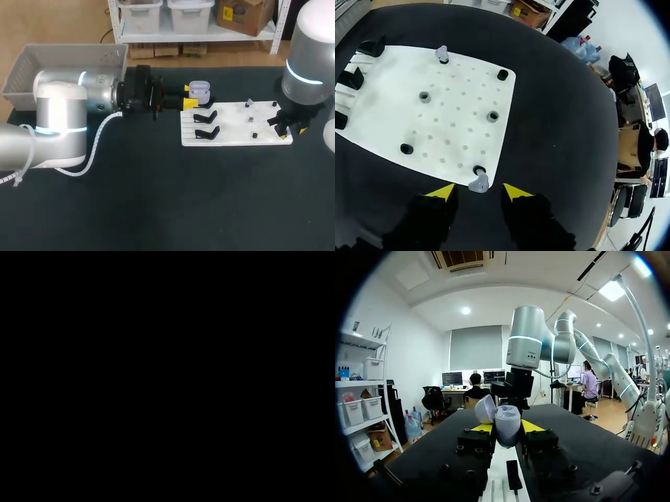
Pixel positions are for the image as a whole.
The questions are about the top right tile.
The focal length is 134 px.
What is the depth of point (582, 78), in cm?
21.9
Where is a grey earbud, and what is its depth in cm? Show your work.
Pixel: (478, 182)
Endpoints: (475, 192), (485, 173)
Apparent size = sqrt((485 - 475)**2 + (192 - 173)**2) = 21 px
Actual size ~ 1.8 cm
Distance = focal length * actual size / apparent size = 134 * 1.8 / 21 = 11.5 cm
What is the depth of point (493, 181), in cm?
14.5
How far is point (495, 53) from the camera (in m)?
0.177
